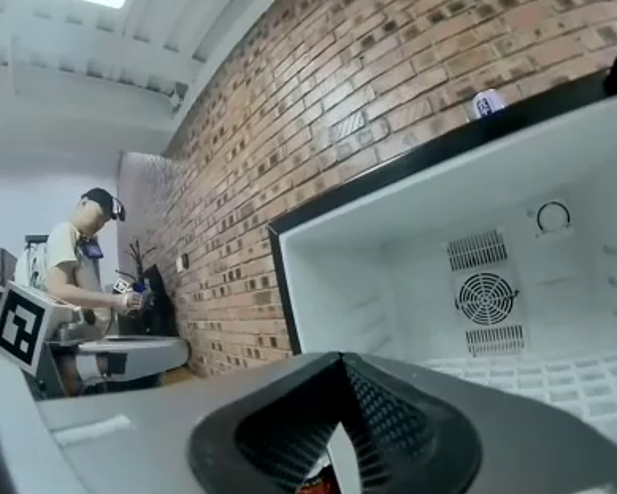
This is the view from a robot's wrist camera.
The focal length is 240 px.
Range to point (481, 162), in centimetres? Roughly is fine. Approx. 14 centimetres
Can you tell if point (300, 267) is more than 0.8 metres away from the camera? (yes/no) No
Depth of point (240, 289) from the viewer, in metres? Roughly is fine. Approx. 1.07 metres
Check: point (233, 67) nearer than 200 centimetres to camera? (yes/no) Yes
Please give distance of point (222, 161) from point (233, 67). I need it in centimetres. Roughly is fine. Approx. 53 centimetres
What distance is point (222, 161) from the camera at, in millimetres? Approx. 1138 millimetres
